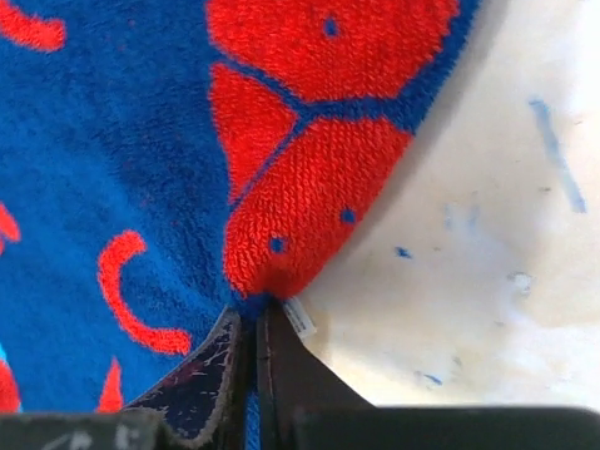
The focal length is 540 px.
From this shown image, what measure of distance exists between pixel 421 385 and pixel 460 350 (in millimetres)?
15

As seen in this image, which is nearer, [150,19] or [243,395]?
[243,395]

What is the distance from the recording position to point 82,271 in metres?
0.173

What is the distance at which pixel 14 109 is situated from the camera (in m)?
0.156

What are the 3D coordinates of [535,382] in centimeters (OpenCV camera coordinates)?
(5.3, 3.6, 12.3)

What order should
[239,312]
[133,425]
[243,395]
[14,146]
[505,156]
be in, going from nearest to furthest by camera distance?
[133,425]
[243,395]
[505,156]
[239,312]
[14,146]

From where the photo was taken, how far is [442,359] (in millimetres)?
132

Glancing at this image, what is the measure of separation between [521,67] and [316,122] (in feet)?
0.138

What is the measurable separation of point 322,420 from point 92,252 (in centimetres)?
15.0

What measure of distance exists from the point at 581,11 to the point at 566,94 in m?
0.014

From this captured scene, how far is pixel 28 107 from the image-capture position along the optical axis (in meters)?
0.153

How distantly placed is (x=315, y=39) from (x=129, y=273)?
0.091 m

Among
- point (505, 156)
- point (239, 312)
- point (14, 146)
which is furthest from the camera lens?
point (14, 146)

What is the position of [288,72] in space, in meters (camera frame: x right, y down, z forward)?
(-0.003, -0.033, 0.119)

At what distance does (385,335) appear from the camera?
136 mm

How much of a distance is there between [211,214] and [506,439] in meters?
0.114

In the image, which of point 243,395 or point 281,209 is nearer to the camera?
point 243,395

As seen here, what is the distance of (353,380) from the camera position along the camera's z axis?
14.6cm

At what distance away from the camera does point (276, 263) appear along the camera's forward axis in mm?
133

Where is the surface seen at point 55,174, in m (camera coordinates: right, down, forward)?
(-0.074, -0.015, 0.161)

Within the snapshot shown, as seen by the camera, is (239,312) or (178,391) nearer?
(178,391)

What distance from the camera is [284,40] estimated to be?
117 millimetres

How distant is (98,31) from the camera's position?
0.443ft
